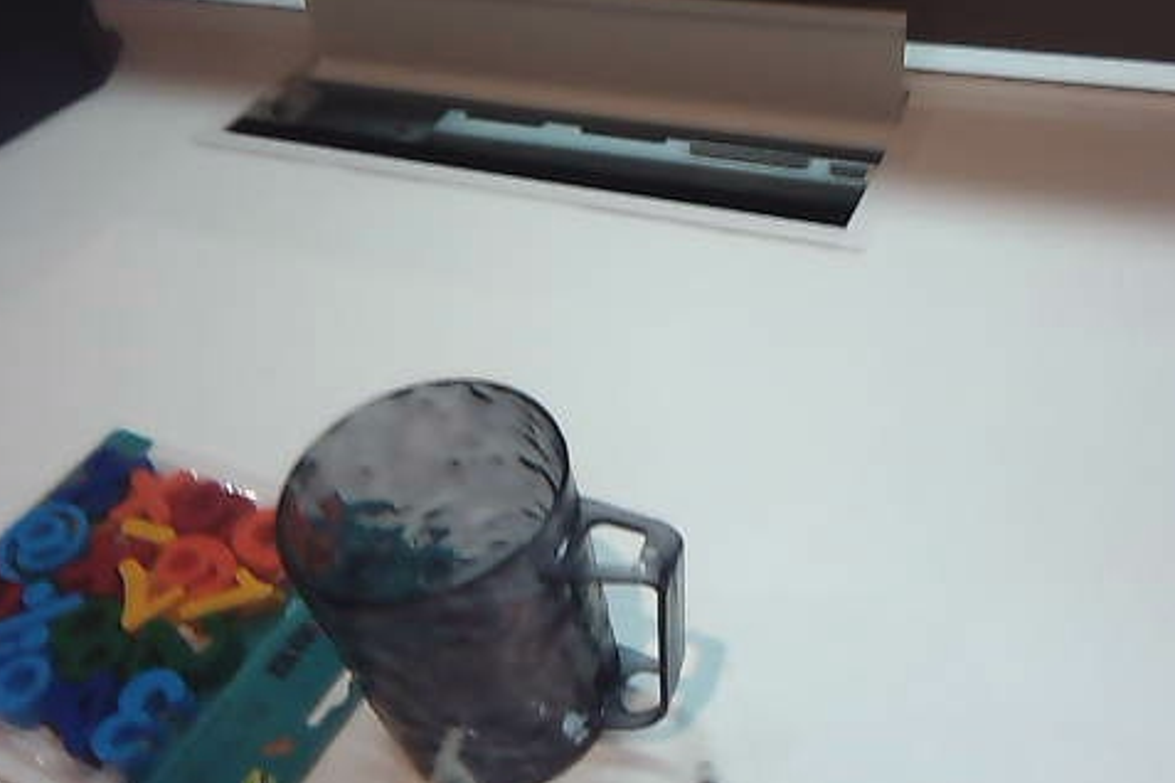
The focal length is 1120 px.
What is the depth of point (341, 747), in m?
0.347
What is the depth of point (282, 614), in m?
0.384
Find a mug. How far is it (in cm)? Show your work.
Position in the image: (437, 520)
Edge pixels: (380, 397), (599, 733)
Apparent span = sqrt((599 - 380)^2 + (733 - 397)^2) = 401 px
Physical span ≈ 11.8 cm
Distance = focal length * physical span / apparent span = 1120 * 11.8 / 401 = 33.0 cm
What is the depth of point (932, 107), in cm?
57.2
